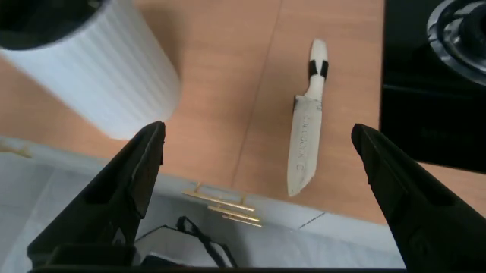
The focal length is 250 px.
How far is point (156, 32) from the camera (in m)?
0.52
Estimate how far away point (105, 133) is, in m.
0.41
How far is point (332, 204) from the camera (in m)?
0.34
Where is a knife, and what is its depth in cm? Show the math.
Position in the image: (307, 102)
Endpoints: (293, 116), (321, 119)
Apparent size = sqrt((321 - 293)**2 + (119 - 116)**2) = 28 px
True size ~ 4.3 cm
Distance = focal length * true size / apparent size = 250 * 4.3 / 28 = 38.4 cm
